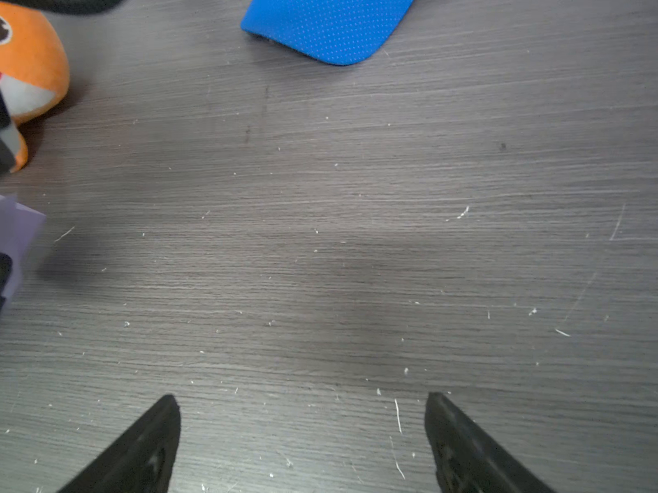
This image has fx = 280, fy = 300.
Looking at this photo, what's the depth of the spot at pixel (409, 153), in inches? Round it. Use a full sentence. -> The depth of the spot at pixel (409, 153) is 9 inches.
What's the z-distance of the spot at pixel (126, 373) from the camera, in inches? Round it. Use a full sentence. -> The spot at pixel (126, 373) appears at a camera distance of 8 inches.
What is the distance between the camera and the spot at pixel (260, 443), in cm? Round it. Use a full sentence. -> Measured from the camera, the spot at pixel (260, 443) is 17 centimetres away.
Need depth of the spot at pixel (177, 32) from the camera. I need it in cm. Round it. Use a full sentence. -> The range from the camera to the spot at pixel (177, 32) is 30 centimetres.
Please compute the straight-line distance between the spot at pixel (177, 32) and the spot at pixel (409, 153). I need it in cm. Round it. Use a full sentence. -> The actual distance between the spot at pixel (177, 32) and the spot at pixel (409, 153) is close to 30 centimetres.
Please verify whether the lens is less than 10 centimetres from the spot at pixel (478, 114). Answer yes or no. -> no
